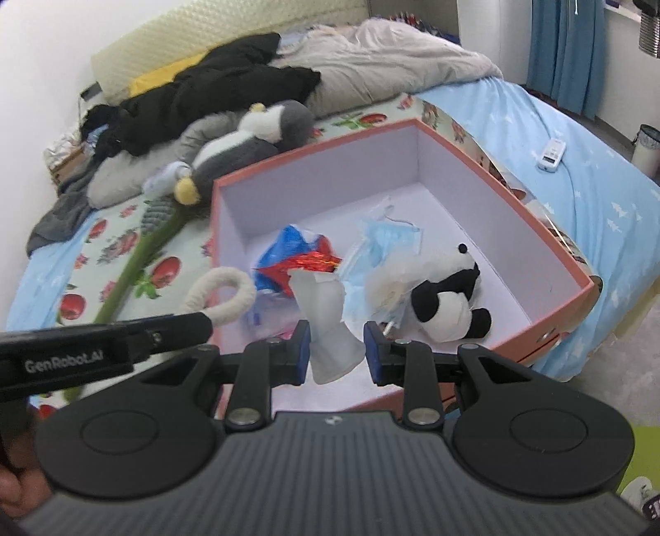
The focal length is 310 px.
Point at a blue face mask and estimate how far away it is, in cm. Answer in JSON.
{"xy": [387, 239], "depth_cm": 41.3}
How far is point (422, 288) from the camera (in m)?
0.278
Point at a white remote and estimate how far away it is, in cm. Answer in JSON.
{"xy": [551, 153], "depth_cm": 46.3}
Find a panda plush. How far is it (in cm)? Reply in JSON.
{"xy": [446, 297], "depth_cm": 27.8}
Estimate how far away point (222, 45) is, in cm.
82.5
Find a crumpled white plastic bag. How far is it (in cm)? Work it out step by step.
Pixel: (325, 322)
Opposite edges: (315, 272), (342, 376)
Size in the image = √((342 - 315)² + (376 - 272)²) = 107 px
True size ≈ 5.9 cm
Depth = focal length · true size / size in the image = 310 · 5.9 / 107 = 17.1 cm
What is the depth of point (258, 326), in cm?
32.3
